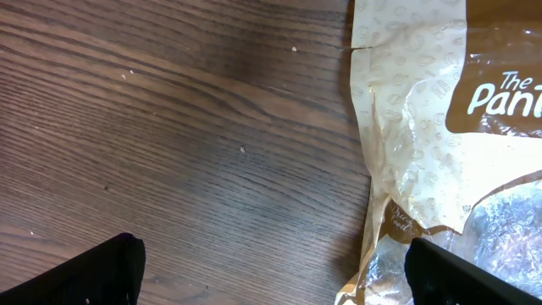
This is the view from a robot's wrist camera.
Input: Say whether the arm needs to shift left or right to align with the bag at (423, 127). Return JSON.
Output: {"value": "right"}
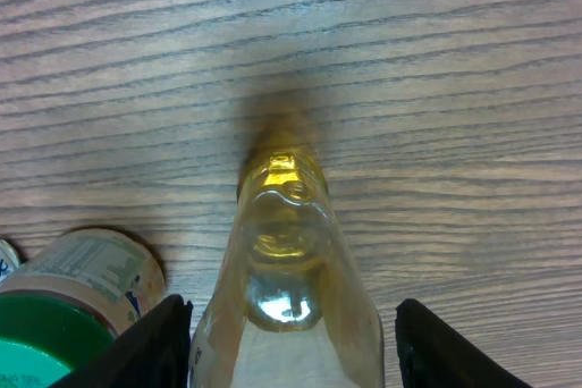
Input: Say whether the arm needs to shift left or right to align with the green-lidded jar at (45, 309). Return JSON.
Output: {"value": "left"}
